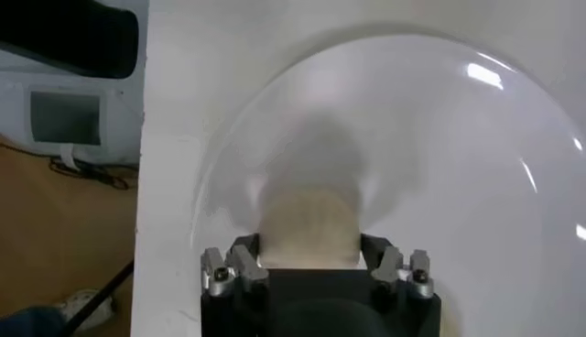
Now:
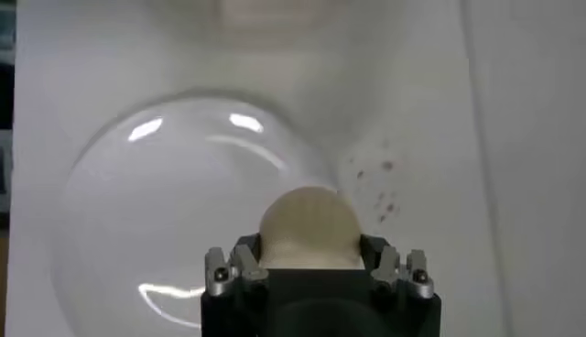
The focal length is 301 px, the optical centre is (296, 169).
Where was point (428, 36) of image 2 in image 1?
out of view
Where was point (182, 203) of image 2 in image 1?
[363, 195]
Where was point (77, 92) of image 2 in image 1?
[227, 18]
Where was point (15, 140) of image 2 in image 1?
[147, 82]
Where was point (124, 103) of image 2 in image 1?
[291, 38]
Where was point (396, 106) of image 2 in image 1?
out of view
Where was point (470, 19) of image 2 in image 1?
out of view
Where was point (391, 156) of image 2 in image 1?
out of view
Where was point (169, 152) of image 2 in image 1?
[354, 117]
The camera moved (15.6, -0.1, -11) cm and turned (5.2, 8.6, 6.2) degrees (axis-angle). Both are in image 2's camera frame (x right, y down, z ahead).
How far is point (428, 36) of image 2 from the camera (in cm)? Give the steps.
Match in image 1: out of view, so can't triangulate
Estimated depth ≈ 43.9 cm
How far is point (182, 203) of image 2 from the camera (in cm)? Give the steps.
Match in image 1: (363, 195)
Lens distortion: small
Without the rotation = (363, 195) rotated by (-5.2, -8.6, -6.2) degrees = (321, 217)
Disparity in x = 321 - 182 = 139 px
Pixels from centre = 321 - 296 = 25 px
Depth = (focal length * move right - pixels from centre * move ahead) / disparity = (301 * 15.6 - 25 * (-11)) / 139 = (4695.6 - (-275)) / 139 = 4970.6 / 139 = 35.8 cm
